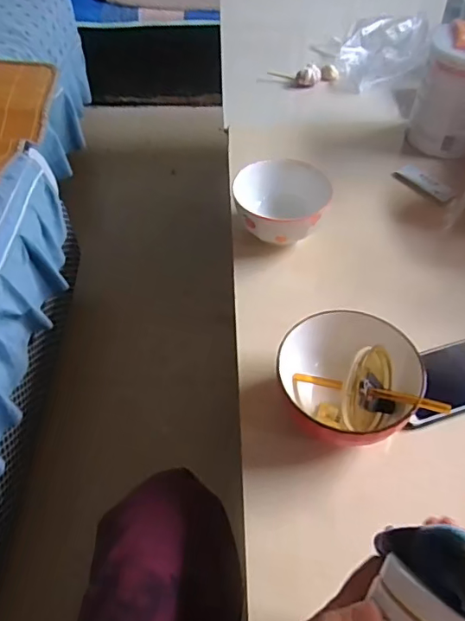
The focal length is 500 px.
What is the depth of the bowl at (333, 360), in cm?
47.9
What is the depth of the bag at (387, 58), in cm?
98.3
